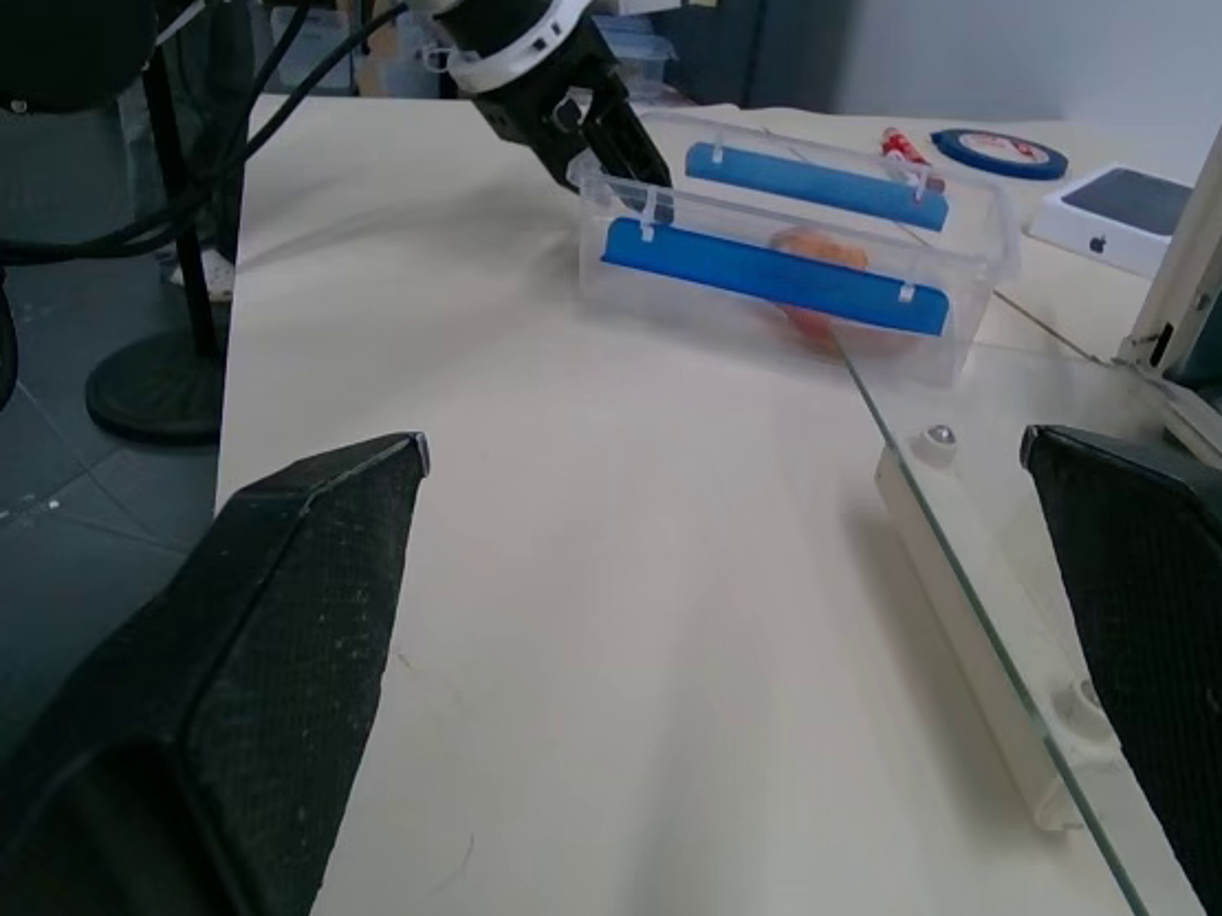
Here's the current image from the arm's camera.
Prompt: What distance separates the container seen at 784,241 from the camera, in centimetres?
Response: 36.3

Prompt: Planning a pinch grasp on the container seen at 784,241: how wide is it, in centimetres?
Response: 17.5

